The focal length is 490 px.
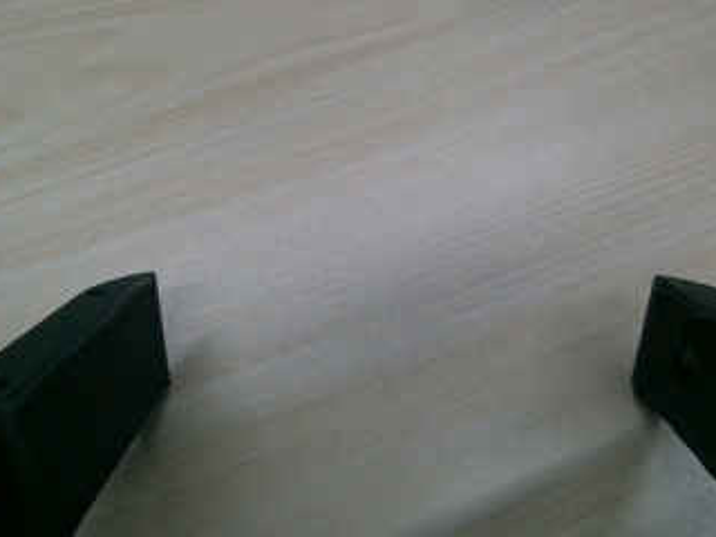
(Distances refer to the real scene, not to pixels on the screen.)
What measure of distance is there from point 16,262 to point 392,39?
11.8 centimetres

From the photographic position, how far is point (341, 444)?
96 millimetres

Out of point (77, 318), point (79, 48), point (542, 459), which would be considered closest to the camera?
point (77, 318)

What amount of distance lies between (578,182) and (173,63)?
4.63 inches

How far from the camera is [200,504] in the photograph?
9.2 centimetres

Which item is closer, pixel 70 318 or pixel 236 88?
pixel 70 318

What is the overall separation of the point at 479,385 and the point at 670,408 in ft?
0.111

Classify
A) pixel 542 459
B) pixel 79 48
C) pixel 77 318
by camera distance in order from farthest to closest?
pixel 79 48 → pixel 542 459 → pixel 77 318

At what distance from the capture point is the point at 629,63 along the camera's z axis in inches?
5.60

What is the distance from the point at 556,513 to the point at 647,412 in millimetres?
29

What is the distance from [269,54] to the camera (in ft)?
0.467

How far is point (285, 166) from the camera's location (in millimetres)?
125

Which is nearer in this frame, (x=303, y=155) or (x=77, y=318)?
(x=77, y=318)

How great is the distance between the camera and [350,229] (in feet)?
0.384

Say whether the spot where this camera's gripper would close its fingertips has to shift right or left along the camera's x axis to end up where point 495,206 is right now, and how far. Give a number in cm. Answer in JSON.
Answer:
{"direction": "right", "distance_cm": 2.4}

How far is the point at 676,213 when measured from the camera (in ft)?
0.391

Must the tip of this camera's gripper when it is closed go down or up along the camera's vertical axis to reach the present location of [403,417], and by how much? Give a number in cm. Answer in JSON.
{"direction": "down", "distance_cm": 2.4}

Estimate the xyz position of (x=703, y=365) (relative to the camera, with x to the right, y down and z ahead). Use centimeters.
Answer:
(5.3, 1.5, 7.4)

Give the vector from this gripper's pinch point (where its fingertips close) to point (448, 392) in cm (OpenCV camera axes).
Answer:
(0.9, 1.9, -1.2)

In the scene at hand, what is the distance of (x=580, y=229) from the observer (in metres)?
0.117

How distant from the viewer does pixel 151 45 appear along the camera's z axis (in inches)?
5.65

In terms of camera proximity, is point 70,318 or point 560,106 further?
point 560,106

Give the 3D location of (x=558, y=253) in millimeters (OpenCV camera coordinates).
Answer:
(47, -3, 114)

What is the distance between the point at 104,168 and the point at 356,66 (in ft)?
0.247

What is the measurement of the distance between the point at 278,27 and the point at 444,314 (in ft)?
0.336

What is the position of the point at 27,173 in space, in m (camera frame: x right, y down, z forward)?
(-0.085, -0.025, 0.123)

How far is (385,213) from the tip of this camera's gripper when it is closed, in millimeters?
21
